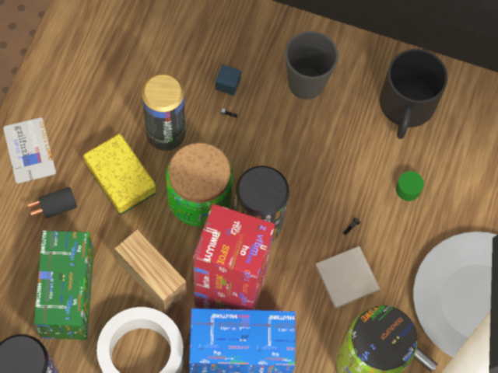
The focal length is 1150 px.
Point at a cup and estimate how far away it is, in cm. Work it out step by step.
Pixel: (310, 62)
Edges: (311, 31), (311, 99)
Apparent span = 99 - 31 = 68 px
Actual span ≈ 9.7 cm
Distance from the camera = focal length × actual span / apparent span = 1150 × 9.7 / 68 = 164.0 cm
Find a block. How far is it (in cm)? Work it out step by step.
Pixel: (151, 270)
Edges: (123, 240), (178, 300)
Apparent span = √((178 - 123)² + (300 - 240)²) = 81 px
Actual span ≈ 10.5 cm
Distance from the camera = focal length × actual span / apparent span = 1150 × 10.5 / 81 = 149.1 cm
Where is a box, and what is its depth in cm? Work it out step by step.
Pixel: (64, 285)
Edges: (60, 338), (68, 232)
Apparent span = √((68 - 60)² + (338 - 232)²) = 106 px
Actual span ≈ 13.3 cm
Distance from the camera = focal length × actual span / apparent span = 1150 × 13.3 / 106 = 144.3 cm
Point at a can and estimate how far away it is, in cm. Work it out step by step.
Pixel: (164, 111)
Edges: (144, 112), (183, 111)
Apparent span = √((183 - 144)² + (112 - 111)²) = 39 px
Actual span ≈ 5.0 cm
Distance from the camera = focal length × actual span / apparent span = 1150 × 5.0 / 39 = 147.4 cm
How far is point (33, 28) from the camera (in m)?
2.456
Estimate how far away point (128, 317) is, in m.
1.413
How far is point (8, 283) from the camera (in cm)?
147.2
